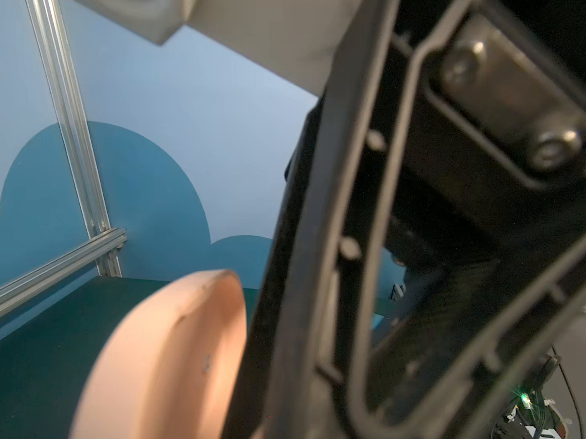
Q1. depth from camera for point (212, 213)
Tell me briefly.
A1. Estimated at 24.9 in.

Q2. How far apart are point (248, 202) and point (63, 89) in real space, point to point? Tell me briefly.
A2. Estimated: 15.3 in.

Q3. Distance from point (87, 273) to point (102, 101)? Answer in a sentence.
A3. My estimate is 13.7 in.

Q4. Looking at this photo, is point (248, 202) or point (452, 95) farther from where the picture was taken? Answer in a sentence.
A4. Point (248, 202) sits farther back.

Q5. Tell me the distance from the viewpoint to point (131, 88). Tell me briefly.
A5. 22.1 in from the camera.

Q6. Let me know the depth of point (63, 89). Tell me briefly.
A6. Close to 21.6 in.

